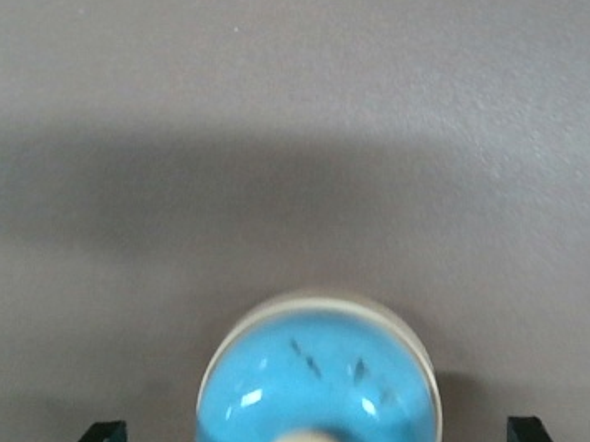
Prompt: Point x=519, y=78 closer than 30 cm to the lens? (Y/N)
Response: Y

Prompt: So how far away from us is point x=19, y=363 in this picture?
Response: 18.4 cm

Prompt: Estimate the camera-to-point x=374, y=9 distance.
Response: 16.4 cm

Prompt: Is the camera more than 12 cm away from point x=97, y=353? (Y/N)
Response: Y

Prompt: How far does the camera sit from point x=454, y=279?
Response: 16.9 cm

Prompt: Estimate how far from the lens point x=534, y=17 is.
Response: 16.0 cm

